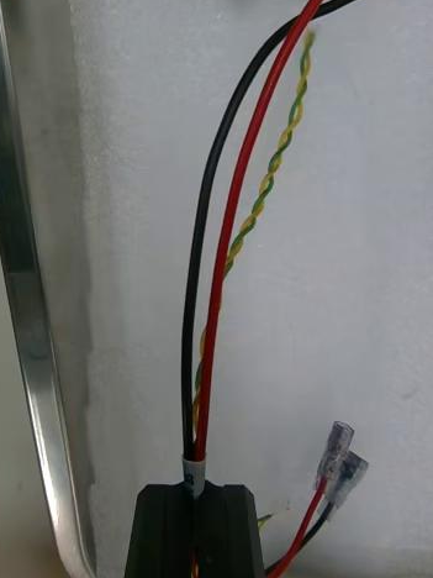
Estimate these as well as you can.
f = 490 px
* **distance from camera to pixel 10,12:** 119 mm
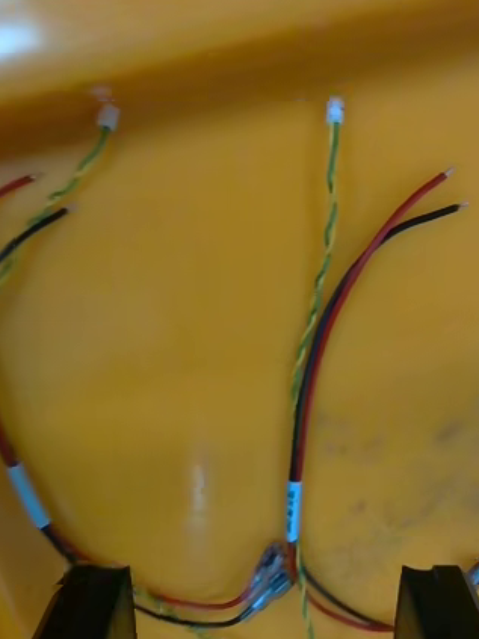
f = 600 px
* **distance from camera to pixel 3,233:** 160 mm
